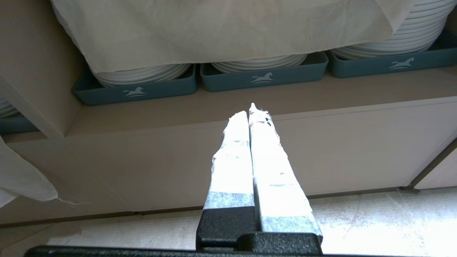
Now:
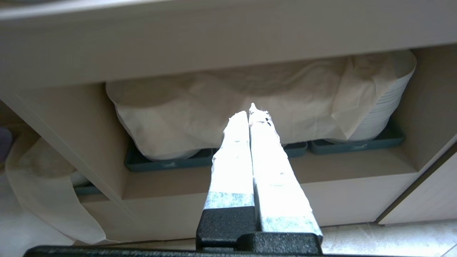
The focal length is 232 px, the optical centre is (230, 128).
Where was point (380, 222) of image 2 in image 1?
[415, 187]
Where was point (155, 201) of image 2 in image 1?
[113, 141]
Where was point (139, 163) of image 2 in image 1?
[92, 89]
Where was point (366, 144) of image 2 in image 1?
[413, 59]
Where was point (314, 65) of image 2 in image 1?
out of view
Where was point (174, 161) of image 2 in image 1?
[140, 86]
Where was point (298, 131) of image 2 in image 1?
[318, 26]
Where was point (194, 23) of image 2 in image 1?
out of view
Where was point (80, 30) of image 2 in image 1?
out of view
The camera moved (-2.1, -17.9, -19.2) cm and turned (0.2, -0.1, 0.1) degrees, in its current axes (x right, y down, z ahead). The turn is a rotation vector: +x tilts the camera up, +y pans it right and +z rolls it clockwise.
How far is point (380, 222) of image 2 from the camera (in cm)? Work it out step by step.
In image 1: (415, 187)
Lens distortion: small
Without the rotation = (415, 187) rotated by (-0.2, 0.1, -0.1) degrees = (416, 188)
Disparity in x = 416 - 380 = 36 px
Pixels from centre = 416 - 230 = 186 px
Depth = (focal length × move right - pixels from centre × move ahead) / disparity = (232 × (-2.1) - 186 × (-19.2)) / 36 = (-487.2 - (-3571.2)) / 36 = 3084 / 36 = 85.7 cm
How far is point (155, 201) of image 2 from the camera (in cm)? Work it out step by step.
In image 1: (113, 141)
Lens distortion: small
Without the rotation = (113, 141) rotated by (-0.2, 0.1, -0.1) degrees = (114, 142)
Disparity in y = 142 - 201 = -59 px
Pixels from centre = 142 - 128 = 14 px
Depth = (focal length × move down - pixels from centre × move ahead) / disparity = (232 × (-17.9) - 14 × (-19.2)) / (-59) = (-4152.8 - (-268.8)) / (-59) = -3884 / (-59) = 65.8 cm
